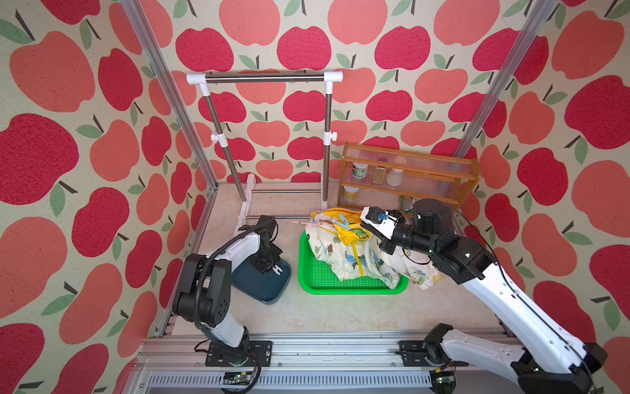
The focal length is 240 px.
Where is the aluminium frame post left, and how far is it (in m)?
(194, 138), 1.038 m
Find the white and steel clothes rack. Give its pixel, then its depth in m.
(218, 137), 0.820 m
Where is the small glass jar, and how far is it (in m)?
(379, 170), 0.970 m
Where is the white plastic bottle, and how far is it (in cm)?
(395, 176), 100.8 cm
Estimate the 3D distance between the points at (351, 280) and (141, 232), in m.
0.725
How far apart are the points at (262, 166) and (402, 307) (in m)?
0.865
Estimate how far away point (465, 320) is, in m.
0.815
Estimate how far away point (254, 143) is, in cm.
110.1
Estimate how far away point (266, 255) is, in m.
0.779
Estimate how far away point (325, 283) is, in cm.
89.7
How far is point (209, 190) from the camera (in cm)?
126.6
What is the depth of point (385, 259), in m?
0.675
